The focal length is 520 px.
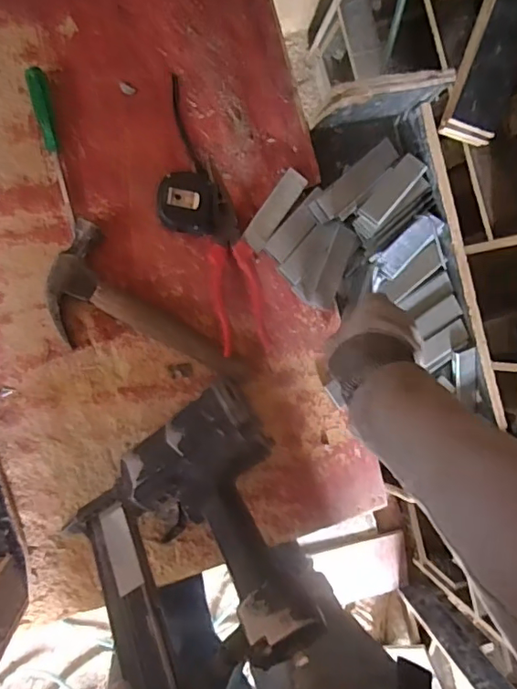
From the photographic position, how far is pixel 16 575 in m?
0.54

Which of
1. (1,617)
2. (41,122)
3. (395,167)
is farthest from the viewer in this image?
(395,167)

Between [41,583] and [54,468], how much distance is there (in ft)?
0.42

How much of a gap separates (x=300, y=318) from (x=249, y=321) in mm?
61

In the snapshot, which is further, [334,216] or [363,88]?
[334,216]

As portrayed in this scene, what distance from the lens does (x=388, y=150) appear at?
2.058 ft

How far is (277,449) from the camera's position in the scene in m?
0.63

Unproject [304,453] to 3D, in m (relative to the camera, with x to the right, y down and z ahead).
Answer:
(0.055, 0.130, 0.633)

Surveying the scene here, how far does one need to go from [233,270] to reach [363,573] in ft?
3.28

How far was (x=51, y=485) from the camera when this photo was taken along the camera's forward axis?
0.58 meters

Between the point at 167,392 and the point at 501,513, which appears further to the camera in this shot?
the point at 167,392

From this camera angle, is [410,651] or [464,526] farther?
[410,651]

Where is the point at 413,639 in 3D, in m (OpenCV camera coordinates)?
(0.386, 0.736, 1.330)

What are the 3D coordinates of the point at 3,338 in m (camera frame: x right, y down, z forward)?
(-0.278, -0.007, 0.563)

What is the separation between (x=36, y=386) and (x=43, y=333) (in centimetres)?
5.9

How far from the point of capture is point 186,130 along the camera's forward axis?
0.58m

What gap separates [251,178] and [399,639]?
126.0 cm

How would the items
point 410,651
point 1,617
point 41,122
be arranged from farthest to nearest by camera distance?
point 410,651 → point 41,122 → point 1,617

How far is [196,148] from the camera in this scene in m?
0.59

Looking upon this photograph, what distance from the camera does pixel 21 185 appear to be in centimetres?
56.1

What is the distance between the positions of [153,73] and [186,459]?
420 mm

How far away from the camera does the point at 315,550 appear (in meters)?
1.26

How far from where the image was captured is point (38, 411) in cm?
57.7
